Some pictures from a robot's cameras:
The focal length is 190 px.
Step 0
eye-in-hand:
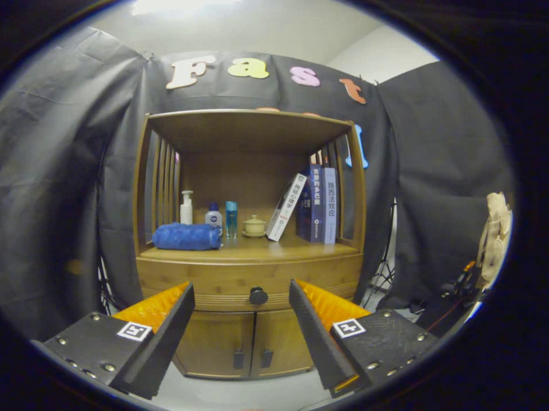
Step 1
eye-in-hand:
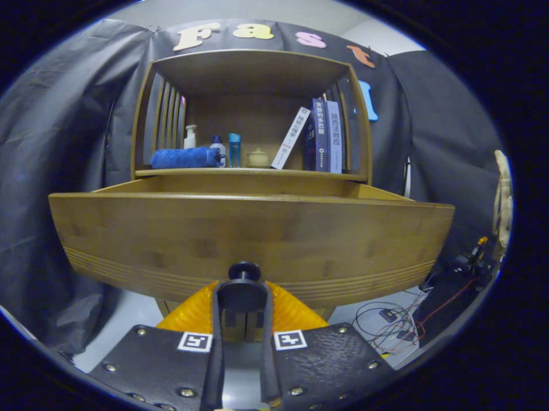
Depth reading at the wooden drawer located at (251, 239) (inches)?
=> 5.5 in
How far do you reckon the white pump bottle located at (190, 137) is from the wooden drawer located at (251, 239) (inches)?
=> 23.7 in
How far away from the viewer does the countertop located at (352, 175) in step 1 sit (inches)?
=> 15.9 in
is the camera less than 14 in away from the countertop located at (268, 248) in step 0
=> no
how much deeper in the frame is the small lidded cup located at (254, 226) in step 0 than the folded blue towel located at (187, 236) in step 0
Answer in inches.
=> 9.0 in
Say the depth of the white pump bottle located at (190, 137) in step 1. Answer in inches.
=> 22.7 in
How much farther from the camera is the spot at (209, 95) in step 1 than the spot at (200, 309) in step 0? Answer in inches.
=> 10.6 in
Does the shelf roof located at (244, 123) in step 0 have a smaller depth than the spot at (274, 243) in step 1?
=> no
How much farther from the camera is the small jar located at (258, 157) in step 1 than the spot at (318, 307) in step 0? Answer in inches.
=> 19.7 in
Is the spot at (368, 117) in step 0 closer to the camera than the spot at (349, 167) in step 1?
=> no
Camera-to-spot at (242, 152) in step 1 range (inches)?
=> 27.5 in
